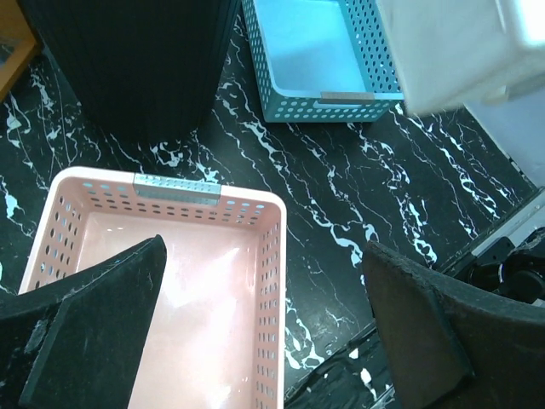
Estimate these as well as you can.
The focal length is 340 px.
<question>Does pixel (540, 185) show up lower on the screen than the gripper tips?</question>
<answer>no</answer>
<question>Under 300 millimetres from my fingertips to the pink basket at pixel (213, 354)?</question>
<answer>yes</answer>
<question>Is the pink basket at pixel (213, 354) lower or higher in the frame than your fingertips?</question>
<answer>lower</answer>
